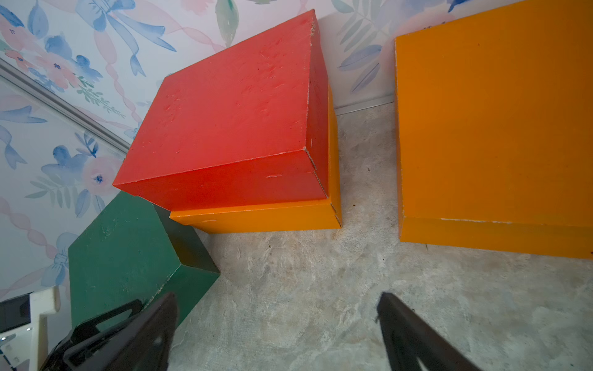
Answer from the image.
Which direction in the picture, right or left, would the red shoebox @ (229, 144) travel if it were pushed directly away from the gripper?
left
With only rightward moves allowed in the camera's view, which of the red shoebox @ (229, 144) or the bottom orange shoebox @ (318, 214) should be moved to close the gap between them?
the red shoebox
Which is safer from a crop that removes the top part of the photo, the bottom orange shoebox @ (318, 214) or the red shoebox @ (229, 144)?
the bottom orange shoebox
